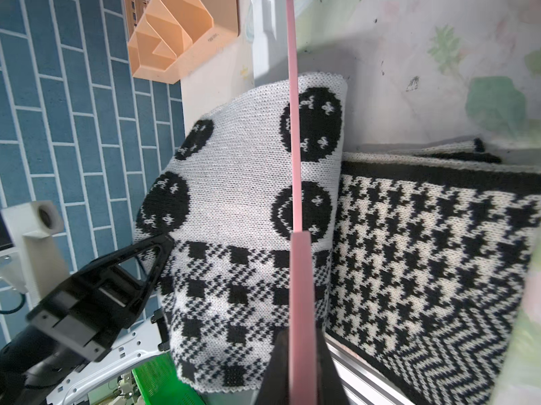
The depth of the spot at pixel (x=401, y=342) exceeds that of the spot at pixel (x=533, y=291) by 6.5 cm.
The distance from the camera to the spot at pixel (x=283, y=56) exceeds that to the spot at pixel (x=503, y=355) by 13.2 cm.
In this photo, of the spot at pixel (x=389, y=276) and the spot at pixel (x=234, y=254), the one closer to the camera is the spot at pixel (x=389, y=276).
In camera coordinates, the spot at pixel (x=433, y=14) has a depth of 18.2 cm.
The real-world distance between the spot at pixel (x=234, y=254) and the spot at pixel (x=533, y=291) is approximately 26.1 cm.
